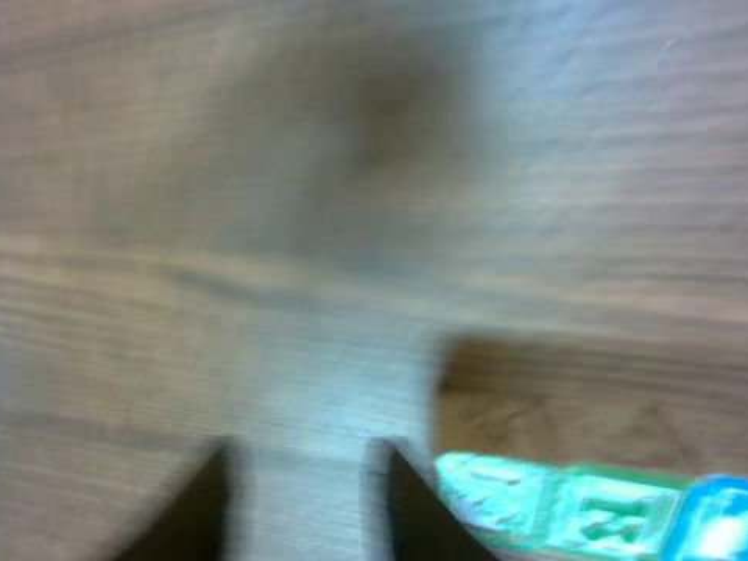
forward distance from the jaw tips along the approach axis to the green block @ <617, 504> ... 0.021 meters
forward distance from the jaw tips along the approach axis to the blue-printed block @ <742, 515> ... 0.015 meters
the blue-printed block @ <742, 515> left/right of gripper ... Right
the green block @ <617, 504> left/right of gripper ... Right
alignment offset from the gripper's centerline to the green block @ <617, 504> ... Right 0.080 meters; down 0.034 meters
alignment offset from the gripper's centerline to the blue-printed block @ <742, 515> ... Right 0.105 meters; down 0.031 meters
